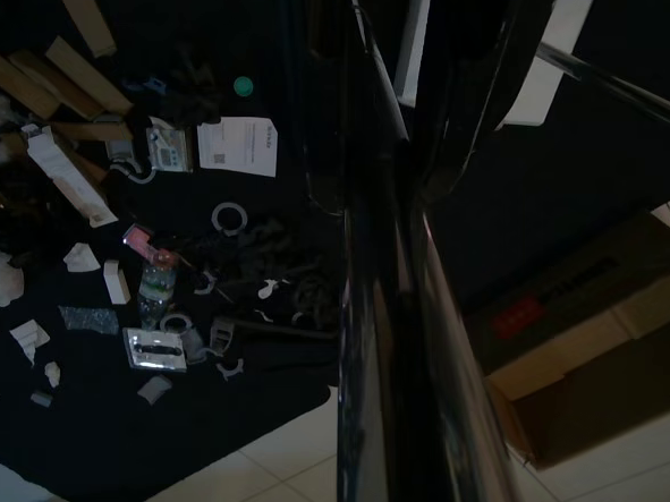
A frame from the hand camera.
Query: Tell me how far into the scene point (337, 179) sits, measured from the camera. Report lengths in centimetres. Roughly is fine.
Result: 9 cm
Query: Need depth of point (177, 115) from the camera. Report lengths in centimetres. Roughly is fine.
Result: 69 cm
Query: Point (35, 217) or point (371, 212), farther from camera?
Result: Point (35, 217)
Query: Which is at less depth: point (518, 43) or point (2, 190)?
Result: Point (518, 43)
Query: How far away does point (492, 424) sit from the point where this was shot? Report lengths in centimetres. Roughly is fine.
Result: 6 cm
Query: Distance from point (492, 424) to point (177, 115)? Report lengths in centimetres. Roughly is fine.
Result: 71 cm
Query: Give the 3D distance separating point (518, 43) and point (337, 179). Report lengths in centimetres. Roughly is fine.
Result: 4 cm
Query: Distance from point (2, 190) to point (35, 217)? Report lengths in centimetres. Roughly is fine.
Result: 6 cm
